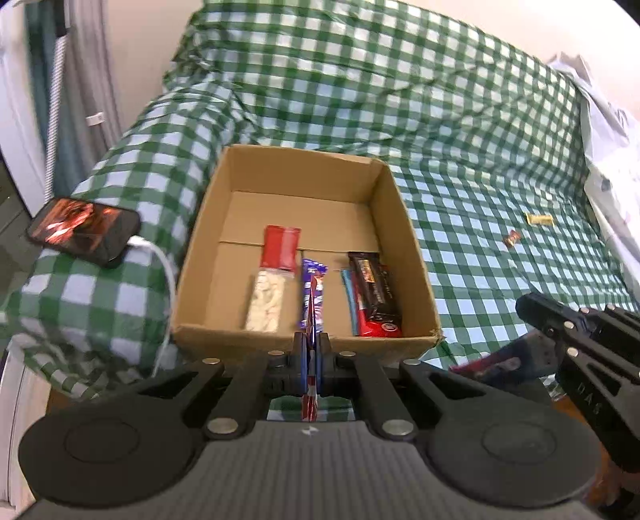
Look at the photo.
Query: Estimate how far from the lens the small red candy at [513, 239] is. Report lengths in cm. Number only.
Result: 60.4
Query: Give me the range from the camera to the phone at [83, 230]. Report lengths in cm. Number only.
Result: 25.3
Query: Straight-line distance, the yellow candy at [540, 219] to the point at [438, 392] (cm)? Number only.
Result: 85.9
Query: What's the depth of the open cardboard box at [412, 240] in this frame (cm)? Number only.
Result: 38.0
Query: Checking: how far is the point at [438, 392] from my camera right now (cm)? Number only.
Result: 7.1
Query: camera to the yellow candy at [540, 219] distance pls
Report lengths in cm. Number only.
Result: 65.0
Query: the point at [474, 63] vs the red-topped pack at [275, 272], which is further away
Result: point at [474, 63]
